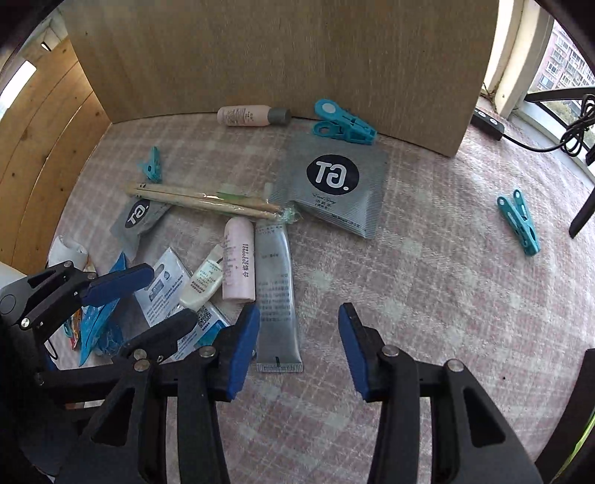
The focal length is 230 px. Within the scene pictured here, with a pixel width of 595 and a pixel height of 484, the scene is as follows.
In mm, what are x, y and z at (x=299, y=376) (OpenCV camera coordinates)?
(1, 79, 125)

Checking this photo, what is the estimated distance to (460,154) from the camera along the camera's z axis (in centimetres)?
14.5

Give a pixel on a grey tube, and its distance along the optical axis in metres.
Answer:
(277,298), 0.133 metres

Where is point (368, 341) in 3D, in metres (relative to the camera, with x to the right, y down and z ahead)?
(0.028, 0.037, 0.083)

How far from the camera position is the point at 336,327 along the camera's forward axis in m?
0.130

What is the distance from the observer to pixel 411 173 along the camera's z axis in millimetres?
149

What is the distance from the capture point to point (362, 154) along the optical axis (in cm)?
15.7

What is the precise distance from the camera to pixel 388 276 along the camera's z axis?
0.435 feet

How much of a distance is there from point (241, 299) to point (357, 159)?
4.92 inches

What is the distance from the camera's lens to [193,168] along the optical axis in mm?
190

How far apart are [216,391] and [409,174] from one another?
17.2 centimetres

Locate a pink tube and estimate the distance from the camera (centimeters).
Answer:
[238, 268], 13.2 centimeters

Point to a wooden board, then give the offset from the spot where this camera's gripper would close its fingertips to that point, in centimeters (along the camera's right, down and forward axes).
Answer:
[282, 52], offset (-1.3, -18.3, -0.4)

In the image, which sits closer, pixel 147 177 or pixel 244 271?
pixel 244 271

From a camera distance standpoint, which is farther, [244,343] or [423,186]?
[423,186]

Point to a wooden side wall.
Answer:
(41, 156)

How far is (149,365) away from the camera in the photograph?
2.43 inches

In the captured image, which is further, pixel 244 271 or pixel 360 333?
pixel 244 271

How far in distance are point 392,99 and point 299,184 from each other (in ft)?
0.309

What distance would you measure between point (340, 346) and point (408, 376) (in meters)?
0.069

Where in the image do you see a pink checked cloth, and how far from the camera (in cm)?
(427, 283), 12.6 cm

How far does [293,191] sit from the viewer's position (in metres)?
0.145

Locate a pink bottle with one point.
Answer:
[249, 115]
